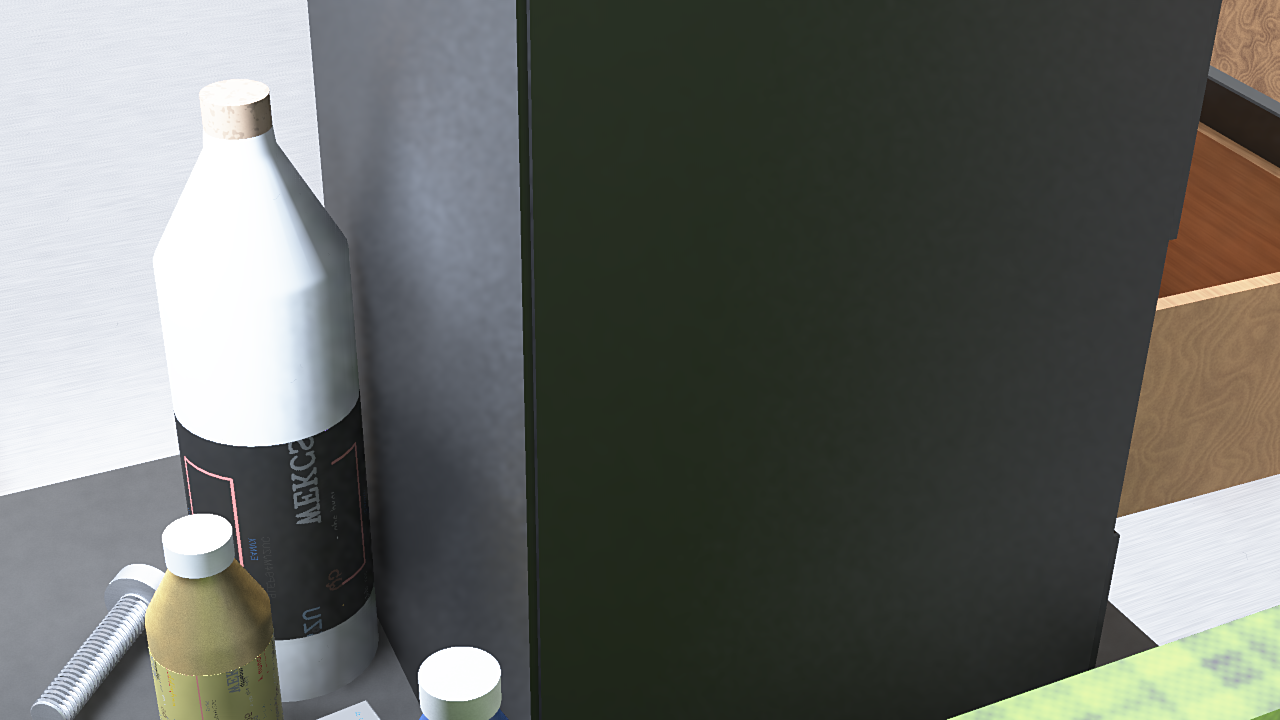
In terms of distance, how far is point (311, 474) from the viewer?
0.84 meters

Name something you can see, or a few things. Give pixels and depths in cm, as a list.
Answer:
- bolt (101,644): 89.8 cm

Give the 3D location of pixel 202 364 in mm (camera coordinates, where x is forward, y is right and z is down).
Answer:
(806, -197, 2)

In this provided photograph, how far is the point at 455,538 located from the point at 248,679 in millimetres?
125

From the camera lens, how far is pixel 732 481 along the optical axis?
2.245ft

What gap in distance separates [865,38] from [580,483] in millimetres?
189

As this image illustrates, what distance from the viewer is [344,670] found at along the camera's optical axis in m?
0.91

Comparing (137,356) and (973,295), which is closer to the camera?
(973,295)

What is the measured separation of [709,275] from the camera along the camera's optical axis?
0.63 metres

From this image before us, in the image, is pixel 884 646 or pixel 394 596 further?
pixel 394 596

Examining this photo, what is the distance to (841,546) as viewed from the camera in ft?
2.38

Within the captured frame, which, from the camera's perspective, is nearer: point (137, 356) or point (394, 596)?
point (394, 596)

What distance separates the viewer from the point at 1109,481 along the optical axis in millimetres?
773

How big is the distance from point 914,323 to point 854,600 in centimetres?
13.0

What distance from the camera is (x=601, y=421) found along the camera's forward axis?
0.65 m

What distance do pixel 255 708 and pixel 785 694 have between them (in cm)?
24.4

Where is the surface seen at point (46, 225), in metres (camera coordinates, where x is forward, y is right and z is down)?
(2.964, -0.982, -0.223)

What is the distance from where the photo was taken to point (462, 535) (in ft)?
2.46
